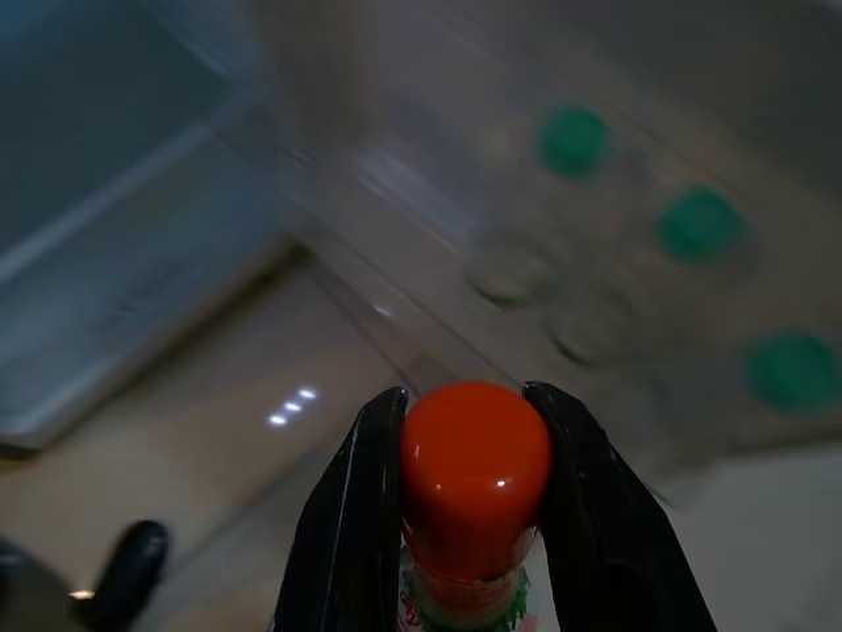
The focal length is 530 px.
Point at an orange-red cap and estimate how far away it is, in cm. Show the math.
Position in the image: (475, 444)
Edge pixels: (476, 382), (476, 579)
Apparent size = 579 - 382 = 197 px
Actual size ≈ 3.3 cm
Depth = focal length × actual size / apparent size = 530 × 3.3 / 197 = 8.9 cm
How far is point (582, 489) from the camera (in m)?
0.074
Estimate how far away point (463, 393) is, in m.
0.093
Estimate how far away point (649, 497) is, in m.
0.076
